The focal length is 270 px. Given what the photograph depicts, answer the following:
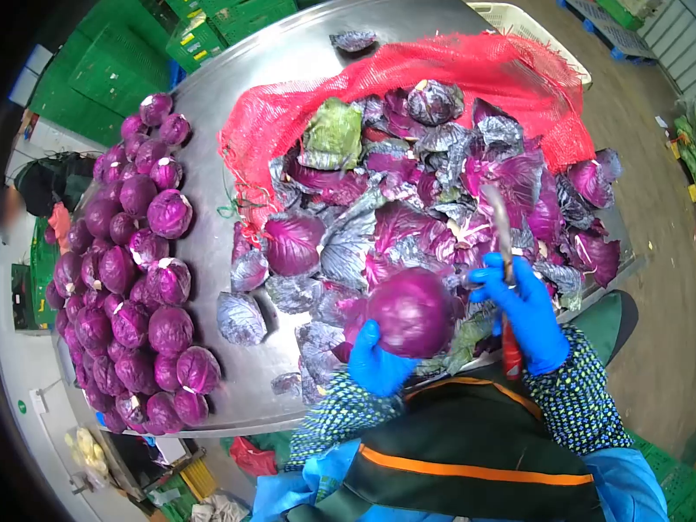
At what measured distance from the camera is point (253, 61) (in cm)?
67.9

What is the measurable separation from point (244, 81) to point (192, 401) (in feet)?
2.979

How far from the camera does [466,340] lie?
0.341 meters

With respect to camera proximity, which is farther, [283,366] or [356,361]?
[283,366]

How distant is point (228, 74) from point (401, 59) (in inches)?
23.10

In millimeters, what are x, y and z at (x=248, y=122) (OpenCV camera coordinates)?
(-198, -260, 438)

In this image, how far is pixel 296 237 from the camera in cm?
49.9

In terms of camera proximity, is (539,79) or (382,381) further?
(539,79)

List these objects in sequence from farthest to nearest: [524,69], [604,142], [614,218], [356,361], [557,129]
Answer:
[604,142], [524,69], [614,218], [557,129], [356,361]

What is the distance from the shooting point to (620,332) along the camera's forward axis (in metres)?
0.299

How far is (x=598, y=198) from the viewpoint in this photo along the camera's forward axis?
1.178 feet

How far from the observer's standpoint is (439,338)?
0.239m

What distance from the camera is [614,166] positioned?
1.152ft

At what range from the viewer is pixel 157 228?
0.506 metres

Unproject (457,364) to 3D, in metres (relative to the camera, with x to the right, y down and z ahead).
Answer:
(0.167, 0.165, 0.372)

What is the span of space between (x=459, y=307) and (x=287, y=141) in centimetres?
41.6

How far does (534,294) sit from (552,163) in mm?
298

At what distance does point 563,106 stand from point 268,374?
3.022 ft

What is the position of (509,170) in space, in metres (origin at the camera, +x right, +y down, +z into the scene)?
(0.255, -0.147, 0.353)

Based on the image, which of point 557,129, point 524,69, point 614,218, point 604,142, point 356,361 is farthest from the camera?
point 604,142

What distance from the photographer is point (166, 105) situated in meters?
0.646

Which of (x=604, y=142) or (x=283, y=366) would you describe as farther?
(x=604, y=142)

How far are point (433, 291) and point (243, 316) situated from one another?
0.434 metres
